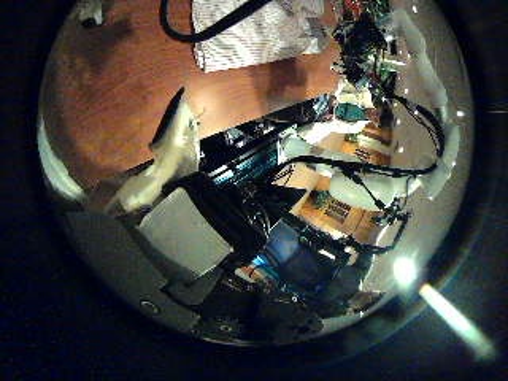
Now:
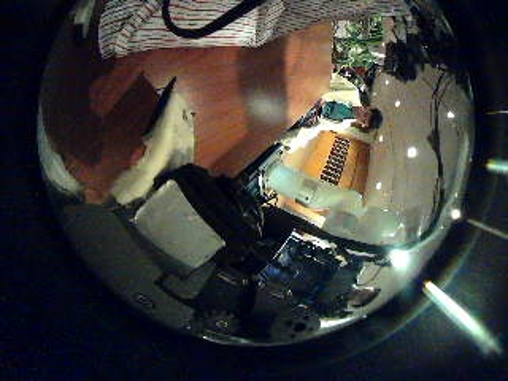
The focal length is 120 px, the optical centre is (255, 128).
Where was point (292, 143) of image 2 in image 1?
[308, 136]
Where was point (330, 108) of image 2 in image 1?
[344, 110]
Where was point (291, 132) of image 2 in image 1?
[305, 125]
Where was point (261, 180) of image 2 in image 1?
[278, 146]
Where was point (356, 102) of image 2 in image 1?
[369, 104]
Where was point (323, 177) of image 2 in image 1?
hidden
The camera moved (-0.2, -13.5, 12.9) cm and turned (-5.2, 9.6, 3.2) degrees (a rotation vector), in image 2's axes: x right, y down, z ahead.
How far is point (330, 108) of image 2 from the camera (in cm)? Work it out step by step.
In image 1: (344, 110)
Lens distortion: too large to triangulate
Estimated depth ≈ 100.2 cm
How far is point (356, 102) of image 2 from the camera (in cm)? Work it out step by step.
In image 1: (369, 104)
Lens distortion: too large to triangulate
Estimated depth ≈ 85.8 cm
